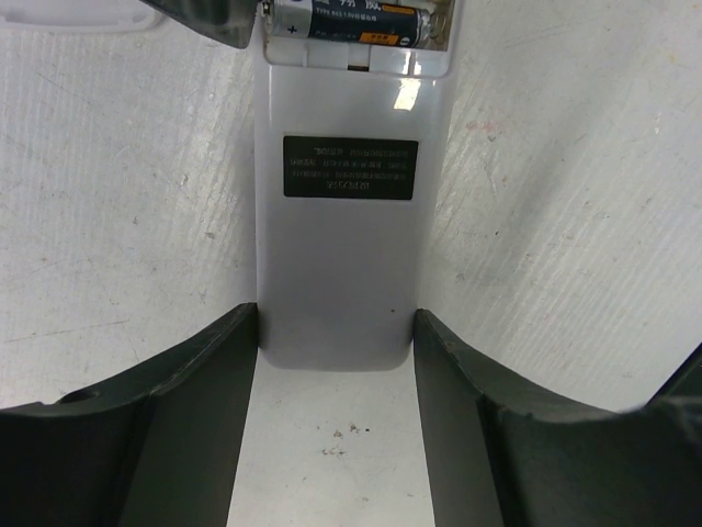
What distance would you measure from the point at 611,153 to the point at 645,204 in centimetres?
2.4

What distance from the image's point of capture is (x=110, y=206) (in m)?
0.142

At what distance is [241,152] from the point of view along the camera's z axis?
136 mm

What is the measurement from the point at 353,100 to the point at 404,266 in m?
0.051

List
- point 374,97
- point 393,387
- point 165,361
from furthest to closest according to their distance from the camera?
point 393,387 → point 374,97 → point 165,361

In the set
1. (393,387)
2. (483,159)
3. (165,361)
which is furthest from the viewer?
(393,387)

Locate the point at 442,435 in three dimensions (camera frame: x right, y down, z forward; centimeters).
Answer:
(2.2, 3.9, 10.0)

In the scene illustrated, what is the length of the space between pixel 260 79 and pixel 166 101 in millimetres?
36

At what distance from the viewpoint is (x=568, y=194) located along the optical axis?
14.5 cm

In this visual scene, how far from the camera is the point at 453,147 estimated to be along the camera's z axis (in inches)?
5.40

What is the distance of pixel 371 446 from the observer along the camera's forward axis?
19.1cm

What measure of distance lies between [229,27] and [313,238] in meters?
0.061

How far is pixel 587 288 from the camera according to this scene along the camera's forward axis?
0.527 feet

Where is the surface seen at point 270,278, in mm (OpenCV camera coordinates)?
(-24, 3, 134)

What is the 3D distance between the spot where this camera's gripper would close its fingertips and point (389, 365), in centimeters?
2.6

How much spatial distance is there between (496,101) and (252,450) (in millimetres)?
169

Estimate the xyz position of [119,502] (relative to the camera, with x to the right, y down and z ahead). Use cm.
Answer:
(-3.5, 3.6, 6.5)

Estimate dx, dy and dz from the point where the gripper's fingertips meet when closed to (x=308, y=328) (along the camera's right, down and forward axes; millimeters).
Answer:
(-8, 3, -7)

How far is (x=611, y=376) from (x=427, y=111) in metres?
0.139

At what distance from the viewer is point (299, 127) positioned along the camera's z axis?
116mm

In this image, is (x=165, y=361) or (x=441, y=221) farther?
(x=441, y=221)

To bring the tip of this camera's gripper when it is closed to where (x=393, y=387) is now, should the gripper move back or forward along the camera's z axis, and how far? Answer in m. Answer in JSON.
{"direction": "forward", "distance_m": 0.028}

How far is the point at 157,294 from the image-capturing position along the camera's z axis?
156 mm

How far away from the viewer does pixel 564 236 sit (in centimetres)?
15.1

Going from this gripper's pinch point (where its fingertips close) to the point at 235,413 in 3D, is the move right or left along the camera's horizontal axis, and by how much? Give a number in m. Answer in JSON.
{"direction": "left", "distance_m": 0.027}

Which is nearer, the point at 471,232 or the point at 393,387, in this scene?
the point at 471,232

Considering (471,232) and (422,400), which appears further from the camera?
(471,232)
